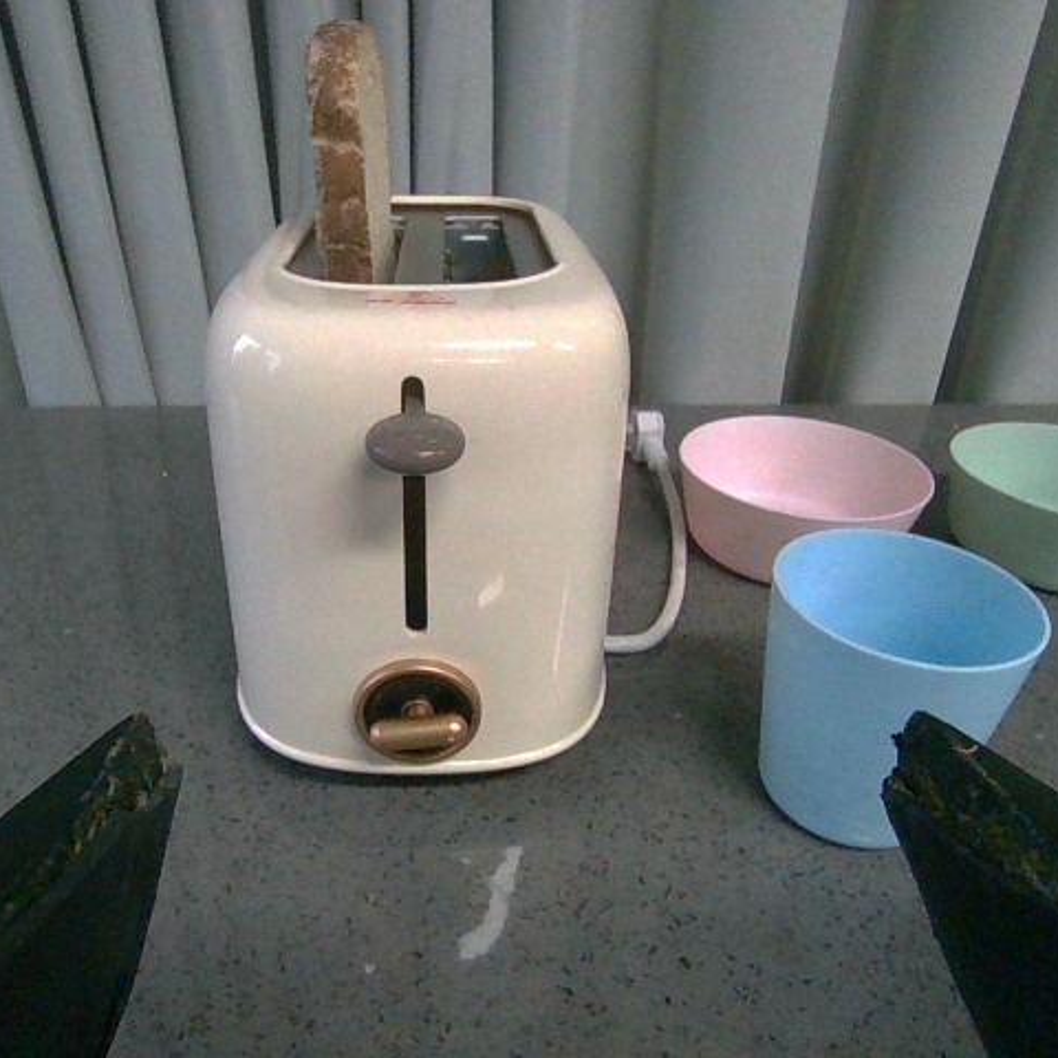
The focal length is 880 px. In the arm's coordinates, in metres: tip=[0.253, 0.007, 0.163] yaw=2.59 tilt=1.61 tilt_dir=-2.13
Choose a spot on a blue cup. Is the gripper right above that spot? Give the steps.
Blue cup: at (895, 679)
Where the gripper would land: below the picture
Error right in the picture ≈ 0.117 m
Error up in the picture ≈ 0.111 m
Picture right, in the arm's axes = (cos(yaw), sin(yaw)) = (cos(2.59), sin(2.59)) = (-0.852, 0.524)
Picture up, in the arm's axes = (-sin(yaw), cos(yaw)) = (-0.524, -0.852)
Move = error right * picture right + error up * picture up = 0.117 * (-0.852, 0.524) + 0.111 * (-0.524, -0.852) = (-0.158, -0.033) m
Goal = tip + move = (0.253, 0.007) + (-0.158, -0.033) = (0.095, -0.026) m
Distance to move = sqrt((-0.158)^2 + (-0.033)^2) = 0.161 m
Lined up (within 0.02 m)? 0.161 >= 0.02, so no
